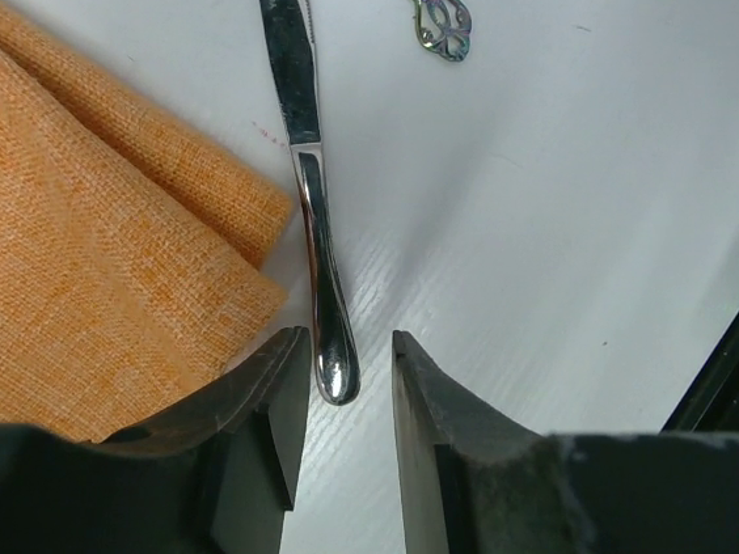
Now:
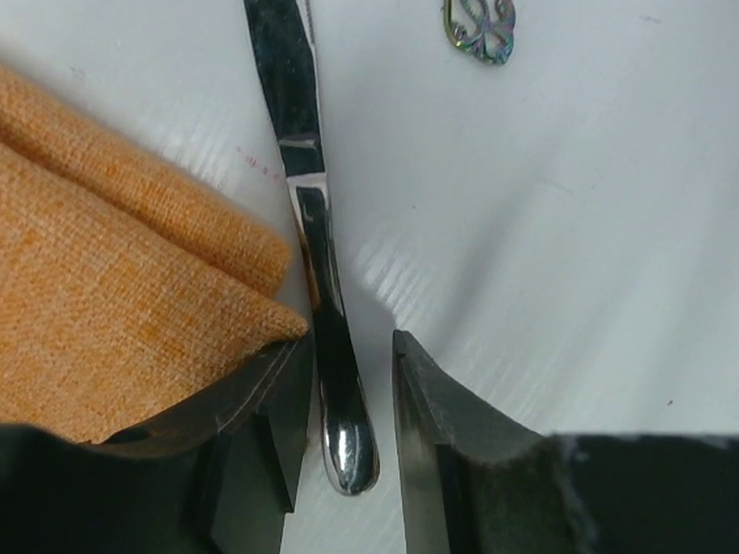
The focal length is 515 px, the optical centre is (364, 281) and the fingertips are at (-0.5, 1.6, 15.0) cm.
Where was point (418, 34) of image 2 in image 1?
[395, 37]
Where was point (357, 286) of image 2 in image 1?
[345, 235]
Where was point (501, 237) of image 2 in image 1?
[461, 200]
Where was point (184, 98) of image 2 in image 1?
[214, 82]
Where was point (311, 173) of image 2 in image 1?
[309, 142]
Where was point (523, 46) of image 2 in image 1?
[478, 47]
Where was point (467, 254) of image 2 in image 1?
[434, 212]
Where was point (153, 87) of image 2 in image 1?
[192, 73]
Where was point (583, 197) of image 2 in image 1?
[529, 169]
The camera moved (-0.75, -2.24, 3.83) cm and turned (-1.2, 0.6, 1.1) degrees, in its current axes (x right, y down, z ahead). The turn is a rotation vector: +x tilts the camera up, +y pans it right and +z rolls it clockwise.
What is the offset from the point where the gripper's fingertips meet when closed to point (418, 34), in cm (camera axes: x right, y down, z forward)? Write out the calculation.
Same point in image 1: (395, 37)
Lens distortion: small
Corrected for the turn = (395, 37) rotated by (1.2, -0.6, -1.1) degrees = (385, 23)
Parallax in x = 385 - 418 = -33 px
Pixels from centre = 385 - 364 = 21 px
Depth = (focal length * move right - pixels from centre * move ahead) / parallax = (515 * (-0.75) - 21 * 3.83) / (-33) = (-386.25 - 80.43) / (-33) = -466.68 / (-33) = 14.1 cm
Right of the camera = (x - centre x) * depth / focal length = (418 - 364) * 14.1 / 515 = 1.5 cm
Down from the camera = (y - centre y) * depth / focal length = (34 - 281) * 14.1 / 515 = -6.8 cm
From the fingertips = (right, down, depth) - fingertips = (1.5, -6.8, 14.1) - (-0.5, 1.6, 15.0) = (2.0, -8.4, -0.9) cm
Would closing now pinch that exact spot? no
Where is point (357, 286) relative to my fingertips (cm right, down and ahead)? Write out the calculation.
Same point in image 1: (345, 235)
Lens distortion: small
Corrected for the turn = (345, 235) rotated by (1.2, -0.6, -1.1) degrees = (339, 225)
Parallax in y = 225 - 286 = -61 px
Pixels from centre = 225 - 281 = -56 px
Depth = (focal length * move down - pixels from centre * move ahead) / parallax = (515 * (-2.24) - (-56) * 3.83) / (-61) = (-1153.6 - (-214.48)) / (-61) = -939.12 / (-61) = 15.4 cm
Right of the camera = (x - centre x) * depth / focal length = (357 - 364) * 15.4 / 515 = -0.2 cm
Down from the camera = (y - centre y) * depth / focal length = (286 - 281) * 15.4 / 515 = 0.1 cm
From the fingertips = (right, down, depth) - fingertips = (-0.2, 0.1, 15.4) - (-0.5, 1.6, 15.0) = (0.3, -1.5, 0.4) cm
Would closing now pinch that exact spot? maybe
